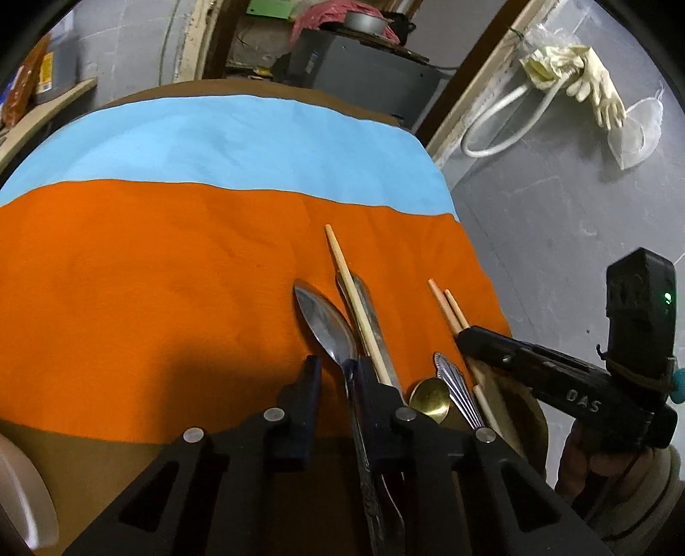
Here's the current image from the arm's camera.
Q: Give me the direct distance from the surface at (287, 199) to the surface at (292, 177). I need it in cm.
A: 2.5
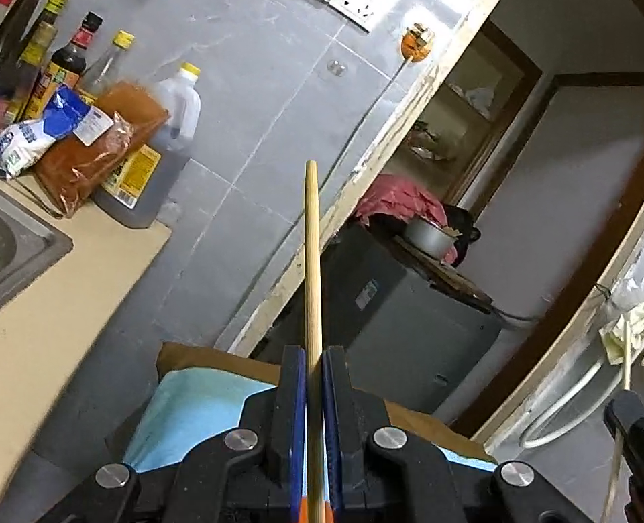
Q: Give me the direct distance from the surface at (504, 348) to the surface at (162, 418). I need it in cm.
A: 126.8
